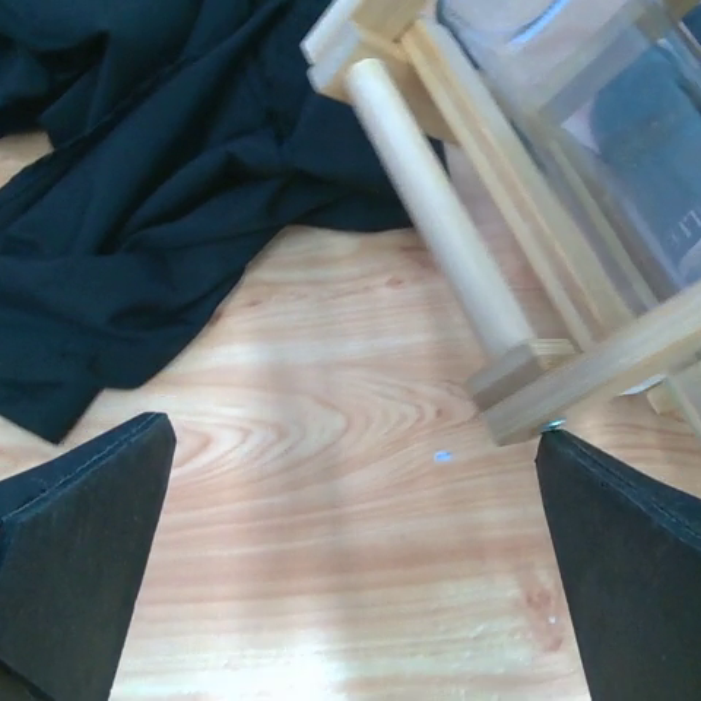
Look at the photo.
Q1. Which way — left or right — should the gripper slide to line up with the black cloth at <205, 156>?
A1. left

Q2. Which way does the black cloth at <205, 156> need to move relative to the camera to reach the wine rack at <389, 64>, farther or closer?
A2. closer

Q3. Keeping the wine rack at <389, 64> where it is, which way must the black cloth at <205, 156> be moved to reach it, right or left?
A3. right

